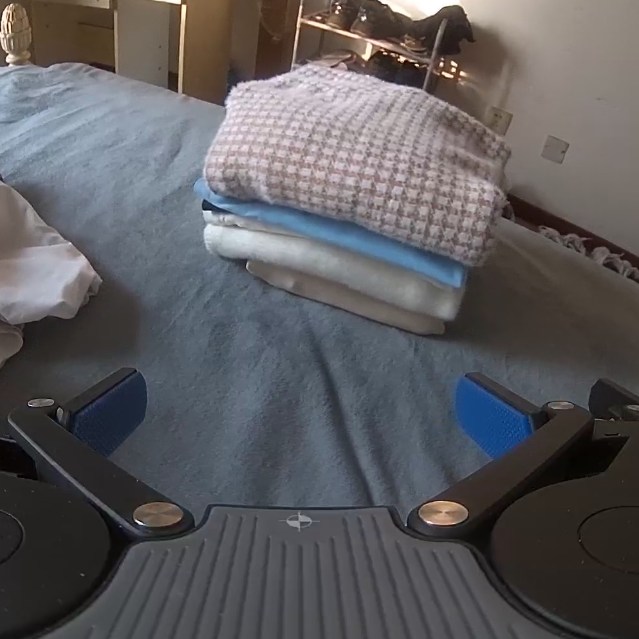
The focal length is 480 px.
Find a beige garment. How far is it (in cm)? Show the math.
Position in the image: (311, 287)
Opposite edges: (246, 265), (443, 330)
Size in pixels = √((443 − 246)² + (330 − 265)²) = 207 px
Actual size ≈ 21.7 cm
Distance from the camera = focal length × actual size ÷ size in pixels = 480 × 21.7 ÷ 207 = 50.3 cm
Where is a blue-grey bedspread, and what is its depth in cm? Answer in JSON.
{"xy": [283, 400], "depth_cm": 41.4}
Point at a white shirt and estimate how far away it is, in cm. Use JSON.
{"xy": [11, 269], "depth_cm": 42.1}
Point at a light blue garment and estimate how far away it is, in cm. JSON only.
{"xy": [343, 235], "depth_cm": 41.1}
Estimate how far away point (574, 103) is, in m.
1.268
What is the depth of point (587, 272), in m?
0.626
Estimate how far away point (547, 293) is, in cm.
56.9
